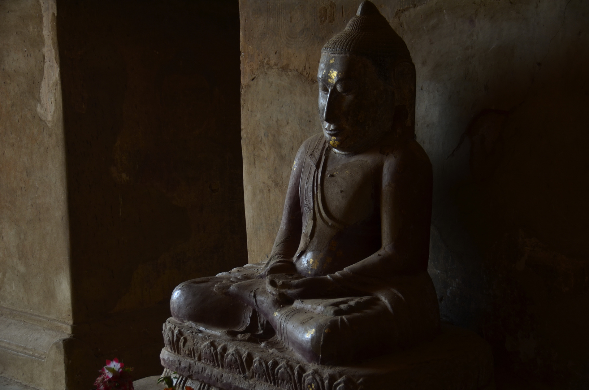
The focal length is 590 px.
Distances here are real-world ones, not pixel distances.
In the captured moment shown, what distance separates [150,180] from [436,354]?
318 cm

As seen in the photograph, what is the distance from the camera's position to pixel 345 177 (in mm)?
2514

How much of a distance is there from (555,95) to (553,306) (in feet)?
2.74

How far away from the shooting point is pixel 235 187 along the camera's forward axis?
17.3 ft

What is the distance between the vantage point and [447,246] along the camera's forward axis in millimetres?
2799

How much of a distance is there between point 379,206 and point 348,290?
404 millimetres

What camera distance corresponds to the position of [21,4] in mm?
4246

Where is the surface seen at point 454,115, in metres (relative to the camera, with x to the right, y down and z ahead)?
(0.73, -0.36, 2.73)

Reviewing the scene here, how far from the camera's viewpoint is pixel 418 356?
6.77 feet

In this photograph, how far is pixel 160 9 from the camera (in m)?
4.74

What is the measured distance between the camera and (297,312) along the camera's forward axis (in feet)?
7.09

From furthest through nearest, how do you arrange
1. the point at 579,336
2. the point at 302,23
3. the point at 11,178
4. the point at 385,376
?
the point at 11,178, the point at 302,23, the point at 579,336, the point at 385,376

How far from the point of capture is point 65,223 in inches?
164

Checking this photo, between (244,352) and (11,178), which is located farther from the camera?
(11,178)

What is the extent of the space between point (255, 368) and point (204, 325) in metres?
0.40

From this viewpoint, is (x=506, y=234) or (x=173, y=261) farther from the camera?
(x=173, y=261)

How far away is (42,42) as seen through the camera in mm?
4148

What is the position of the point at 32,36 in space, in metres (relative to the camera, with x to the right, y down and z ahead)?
(-1.85, -1.12, 4.20)

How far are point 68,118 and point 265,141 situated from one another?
1.55 meters

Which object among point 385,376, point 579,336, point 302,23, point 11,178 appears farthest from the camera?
point 11,178

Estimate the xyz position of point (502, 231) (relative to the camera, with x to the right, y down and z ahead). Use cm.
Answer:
(89, 16, 254)

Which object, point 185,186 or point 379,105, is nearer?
point 379,105

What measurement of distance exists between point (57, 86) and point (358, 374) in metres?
3.15
